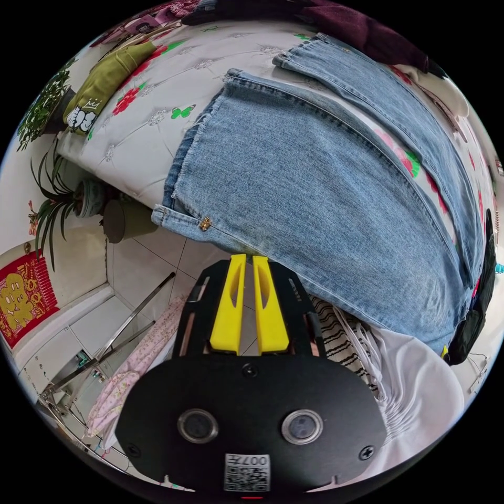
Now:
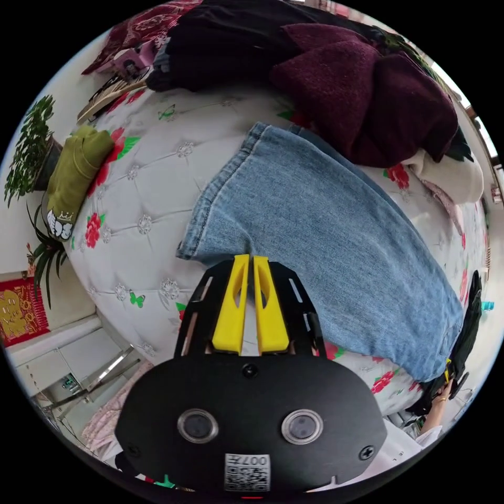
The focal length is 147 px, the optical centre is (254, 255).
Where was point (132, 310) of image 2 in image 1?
[170, 127]
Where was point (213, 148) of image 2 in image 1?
out of view
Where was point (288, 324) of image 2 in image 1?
on the gripper
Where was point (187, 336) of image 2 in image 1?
on the gripper
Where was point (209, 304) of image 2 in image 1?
on the gripper
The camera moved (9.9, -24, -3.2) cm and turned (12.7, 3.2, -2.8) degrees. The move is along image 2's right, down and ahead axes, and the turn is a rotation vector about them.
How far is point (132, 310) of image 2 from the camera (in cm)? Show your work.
In image 1: (170, 127)
Lens distortion: too large to triangulate
Depth ~ 19.3 cm
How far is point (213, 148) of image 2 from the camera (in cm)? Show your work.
In image 1: out of view, so can't triangulate
Depth ~ 18.7 cm
